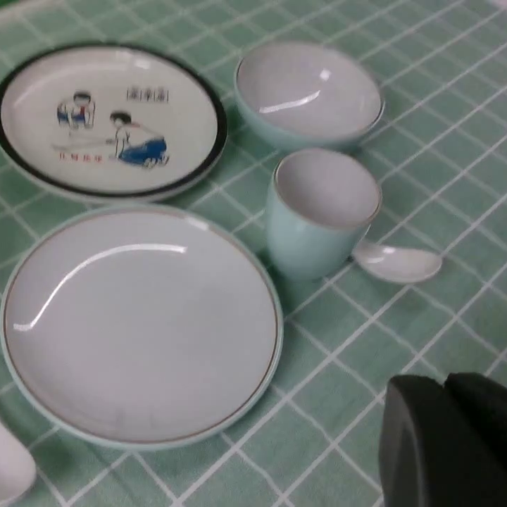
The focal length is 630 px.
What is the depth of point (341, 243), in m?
0.413
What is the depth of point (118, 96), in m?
0.559
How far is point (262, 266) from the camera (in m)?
0.444
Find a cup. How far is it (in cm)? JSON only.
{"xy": [324, 199], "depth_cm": 45.7}
